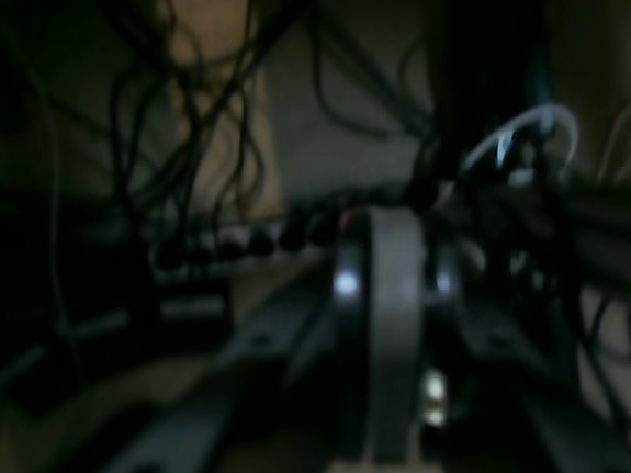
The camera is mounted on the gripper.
In this image, is the point at (558, 29) over 100 cm away from the camera? Yes or no?
no
Please tell me the depth of the point at (600, 109) as seen from the camera. Tell me briefly.
Its depth is about 50 cm.
Check: the point at (258, 40) nearer than 100 cm to camera? Yes or no?
yes
